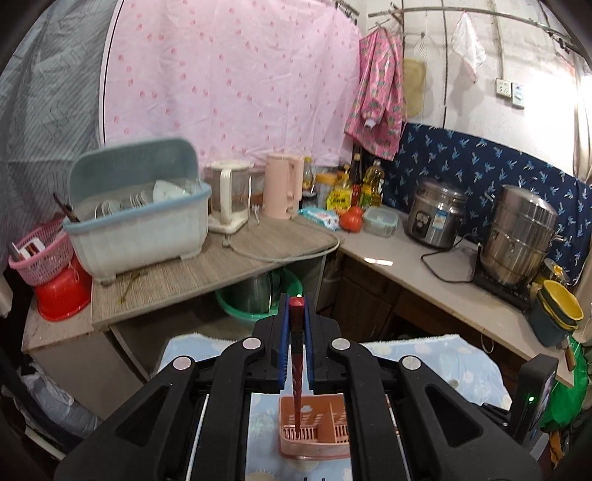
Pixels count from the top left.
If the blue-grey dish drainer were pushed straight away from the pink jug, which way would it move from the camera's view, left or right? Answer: Left.
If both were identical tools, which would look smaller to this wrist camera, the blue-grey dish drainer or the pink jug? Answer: The pink jug.
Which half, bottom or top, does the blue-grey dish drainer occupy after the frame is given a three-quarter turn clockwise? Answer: Bottom.
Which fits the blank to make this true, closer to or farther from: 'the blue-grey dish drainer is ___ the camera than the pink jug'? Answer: Closer to.
